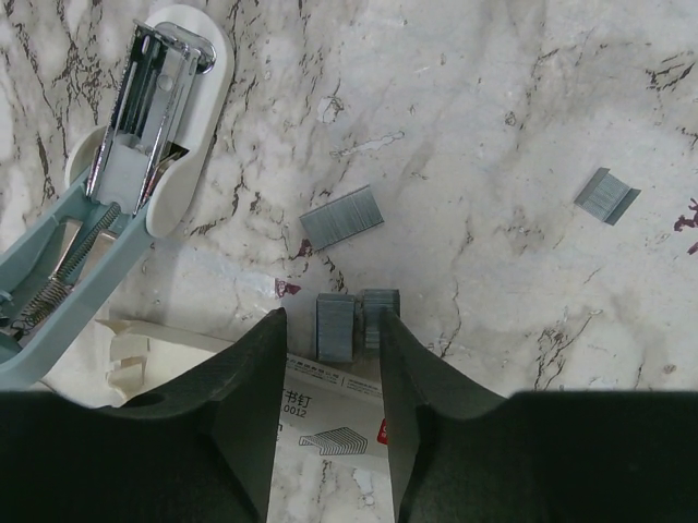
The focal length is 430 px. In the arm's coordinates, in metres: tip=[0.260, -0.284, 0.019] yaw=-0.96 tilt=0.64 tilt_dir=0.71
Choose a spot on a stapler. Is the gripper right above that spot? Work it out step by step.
Stapler: at (134, 168)
Where the gripper would land: (333, 320)
Gap right in the image ≈ -0.055 m
Gap up in the image ≈ 0.052 m
Image right, in the arm's axes = (cos(yaw), sin(yaw)) = (cos(-0.96), sin(-0.96)) = (0.574, -0.819)
Image up, in the arm's axes = (-sin(yaw), cos(yaw)) = (0.819, 0.574)
Move = gap right · image right + gap up · image up = -0.055 · (0.574, -0.819) + 0.052 · (0.819, 0.574) = (0.011, 0.075) m
Goal = tip + move = (0.260, -0.284) + (0.011, 0.075) = (0.271, -0.209) m
Distance to move = √(0.011² + 0.075²) = 0.076 m
Lined up (within 0.02 m)? 0.076 ≥ 0.02, so no
